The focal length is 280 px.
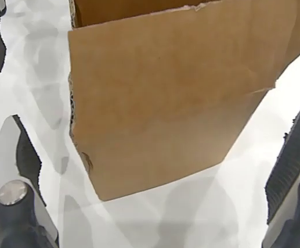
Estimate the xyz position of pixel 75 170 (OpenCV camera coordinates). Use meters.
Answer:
(-0.047, 0.029, 0.182)

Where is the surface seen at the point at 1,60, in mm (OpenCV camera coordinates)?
(-76, -31, 142)

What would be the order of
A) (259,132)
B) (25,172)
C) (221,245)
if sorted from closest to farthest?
(25,172) < (221,245) < (259,132)

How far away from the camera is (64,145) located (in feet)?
0.621

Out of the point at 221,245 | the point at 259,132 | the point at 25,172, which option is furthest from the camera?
the point at 259,132

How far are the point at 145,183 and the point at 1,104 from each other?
118mm

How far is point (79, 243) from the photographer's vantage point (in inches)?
6.45

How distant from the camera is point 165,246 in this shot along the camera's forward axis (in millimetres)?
163

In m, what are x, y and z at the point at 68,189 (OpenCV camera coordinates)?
(-0.050, 0.039, 0.177)

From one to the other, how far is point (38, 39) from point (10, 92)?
0.171ft

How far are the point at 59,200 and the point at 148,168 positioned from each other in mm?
63

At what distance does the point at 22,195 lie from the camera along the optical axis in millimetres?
85

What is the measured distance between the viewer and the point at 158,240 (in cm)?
16.4

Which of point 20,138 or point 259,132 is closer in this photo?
point 20,138

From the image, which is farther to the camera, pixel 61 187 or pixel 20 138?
pixel 61 187

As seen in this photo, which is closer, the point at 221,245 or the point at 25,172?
the point at 25,172

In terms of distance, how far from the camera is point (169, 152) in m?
0.137

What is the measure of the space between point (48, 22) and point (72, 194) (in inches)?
5.89

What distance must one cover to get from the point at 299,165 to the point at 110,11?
10.7cm

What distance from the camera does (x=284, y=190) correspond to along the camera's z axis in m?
0.090

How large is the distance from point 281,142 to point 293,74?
2.54 inches

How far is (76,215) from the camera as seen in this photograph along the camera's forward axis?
170 millimetres

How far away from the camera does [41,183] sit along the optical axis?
17.9 cm
